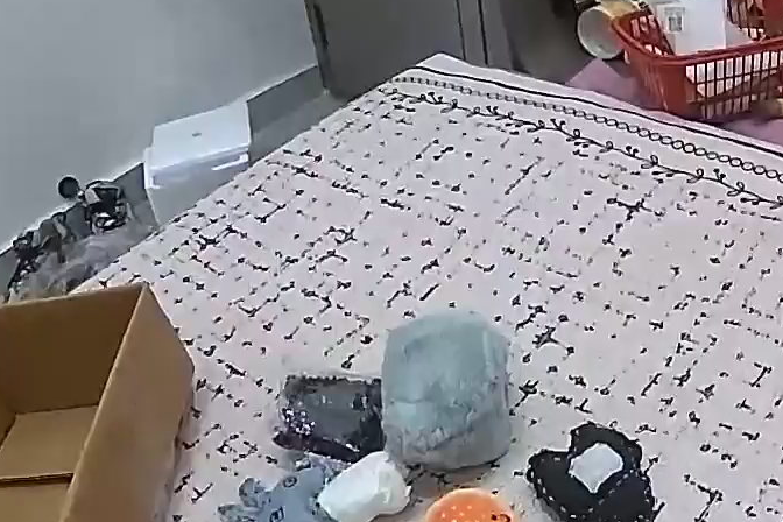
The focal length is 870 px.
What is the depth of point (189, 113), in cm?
169.1
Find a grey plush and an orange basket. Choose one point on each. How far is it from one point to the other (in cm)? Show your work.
Grey plush: pixel (445, 365), depth ≈ 44.7 cm
Orange basket: pixel (718, 76), depth ≈ 71.1 cm
Difference in the image plane ≈ 36.2 cm
Depth difference = 71.1 - 44.7 = 26.4 cm
Straight-line distance = √(difference in the image plane² + depth difference²) = √(36.2² + 26.4²) = 44.8 cm
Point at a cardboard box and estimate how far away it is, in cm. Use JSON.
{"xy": [19, 486], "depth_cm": 53.2}
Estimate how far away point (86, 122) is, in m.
1.533
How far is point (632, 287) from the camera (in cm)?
57.2
